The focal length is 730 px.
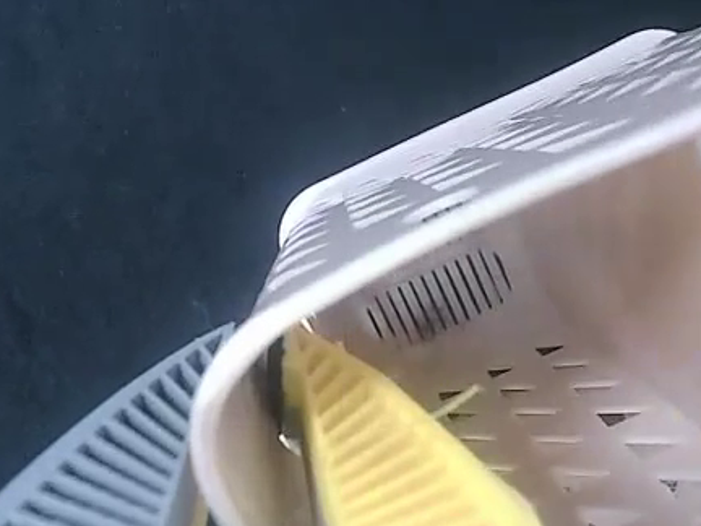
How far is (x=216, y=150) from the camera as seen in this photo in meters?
0.243

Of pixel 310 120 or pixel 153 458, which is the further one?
pixel 310 120

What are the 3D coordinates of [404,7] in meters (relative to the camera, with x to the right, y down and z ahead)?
(0.018, -0.083, 0.238)

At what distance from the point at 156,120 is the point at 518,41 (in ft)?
0.399

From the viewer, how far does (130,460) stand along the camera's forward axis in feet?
0.312

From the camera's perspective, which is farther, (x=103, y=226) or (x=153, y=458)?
(x=103, y=226)

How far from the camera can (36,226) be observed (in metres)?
0.248

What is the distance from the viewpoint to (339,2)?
239 millimetres

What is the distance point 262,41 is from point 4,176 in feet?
0.323

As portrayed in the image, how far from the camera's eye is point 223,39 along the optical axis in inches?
9.51

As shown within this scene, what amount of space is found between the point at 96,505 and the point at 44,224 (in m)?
0.180

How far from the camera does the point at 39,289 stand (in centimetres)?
25.0

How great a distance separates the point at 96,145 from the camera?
244mm

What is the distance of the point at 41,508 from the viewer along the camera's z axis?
0.087 metres

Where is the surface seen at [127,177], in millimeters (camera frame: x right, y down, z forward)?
(-75, -29, 244)

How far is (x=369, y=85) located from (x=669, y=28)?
97 mm

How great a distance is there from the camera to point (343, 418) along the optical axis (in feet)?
0.354

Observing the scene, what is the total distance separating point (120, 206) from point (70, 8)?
0.068 m

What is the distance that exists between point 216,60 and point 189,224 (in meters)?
0.055

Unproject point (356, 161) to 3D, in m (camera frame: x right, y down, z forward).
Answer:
(0.002, -0.034, 0.244)
